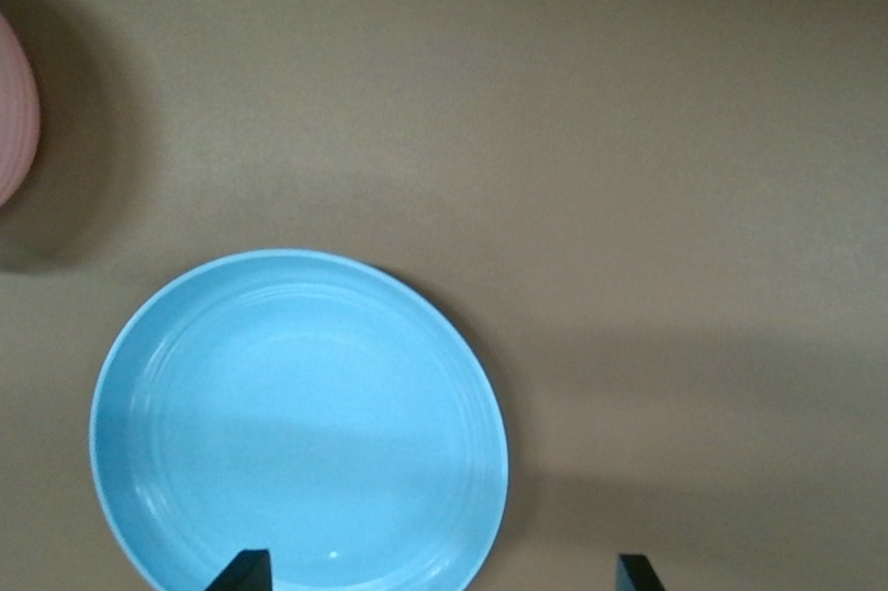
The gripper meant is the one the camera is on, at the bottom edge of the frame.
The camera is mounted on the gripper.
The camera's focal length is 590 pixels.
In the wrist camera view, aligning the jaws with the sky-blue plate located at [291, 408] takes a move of 8.4 cm left and 1.9 cm up.
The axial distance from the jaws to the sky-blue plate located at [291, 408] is 12.7 cm.
